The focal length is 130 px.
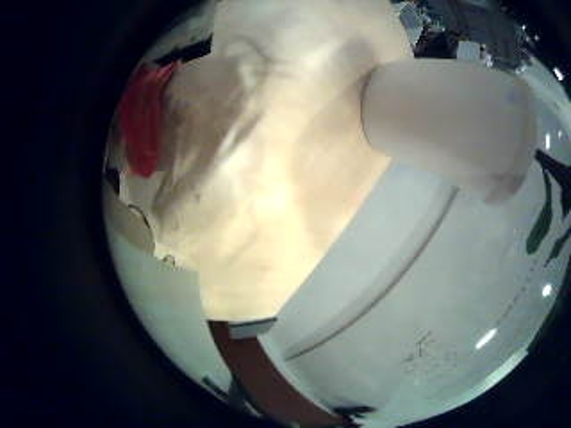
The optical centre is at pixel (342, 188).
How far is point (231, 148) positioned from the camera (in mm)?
100

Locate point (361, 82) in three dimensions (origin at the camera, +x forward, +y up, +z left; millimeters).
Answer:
(154, 146, -26)

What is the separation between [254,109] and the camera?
0.321 feet

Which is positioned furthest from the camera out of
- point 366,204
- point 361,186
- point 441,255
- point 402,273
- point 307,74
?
point 366,204

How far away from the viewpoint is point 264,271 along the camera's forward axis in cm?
19.2

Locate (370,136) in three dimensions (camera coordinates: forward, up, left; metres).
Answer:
(0.191, 0.078, -0.041)

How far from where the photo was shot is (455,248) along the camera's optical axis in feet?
1.466

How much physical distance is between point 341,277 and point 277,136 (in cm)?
79.5

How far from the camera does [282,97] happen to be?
0.357 ft

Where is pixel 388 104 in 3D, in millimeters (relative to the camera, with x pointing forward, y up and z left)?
(136, 99, -53)

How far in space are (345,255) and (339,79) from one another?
2.573ft

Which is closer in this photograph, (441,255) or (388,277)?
(441,255)

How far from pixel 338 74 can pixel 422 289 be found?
785mm

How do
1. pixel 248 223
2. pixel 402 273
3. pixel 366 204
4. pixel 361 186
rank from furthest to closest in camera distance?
pixel 366 204
pixel 402 273
pixel 361 186
pixel 248 223

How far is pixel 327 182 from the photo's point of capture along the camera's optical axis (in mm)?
199

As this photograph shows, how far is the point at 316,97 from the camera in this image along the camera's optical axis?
13.0cm

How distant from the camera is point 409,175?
27.24 inches

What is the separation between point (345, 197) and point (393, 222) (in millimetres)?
513

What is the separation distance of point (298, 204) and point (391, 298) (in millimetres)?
691

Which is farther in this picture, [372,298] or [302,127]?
[372,298]

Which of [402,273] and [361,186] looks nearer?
[361,186]

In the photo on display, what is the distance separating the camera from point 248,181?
124mm

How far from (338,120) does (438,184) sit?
0.663 m
